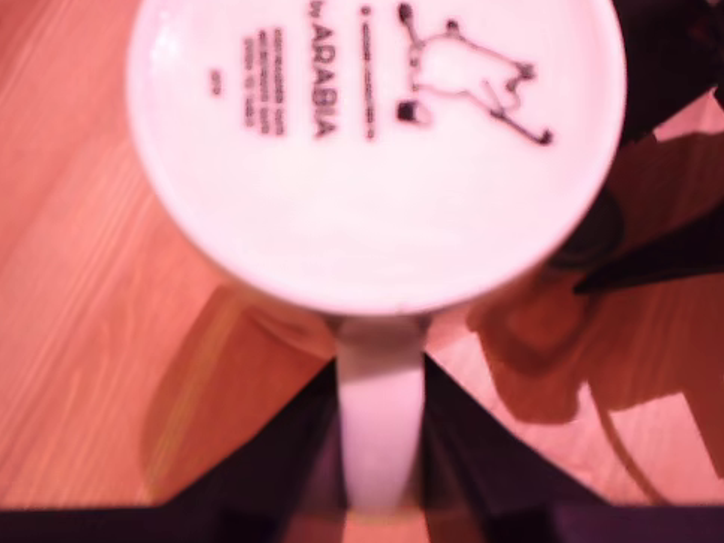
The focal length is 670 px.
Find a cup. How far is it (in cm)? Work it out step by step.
Position in the image: (379, 75)
Edge pixels: (215, 261), (614, 13)
Span in pixels = sqrt((614 - 215)**2 + (261 - 13)**2) = 470 px
Real span ~ 6.7 cm
Depth = focal length * real span / span in pixels = 670 * 6.7 / 470 = 9.6 cm
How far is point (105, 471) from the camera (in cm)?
24.6
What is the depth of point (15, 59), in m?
0.303
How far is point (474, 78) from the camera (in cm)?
9.8
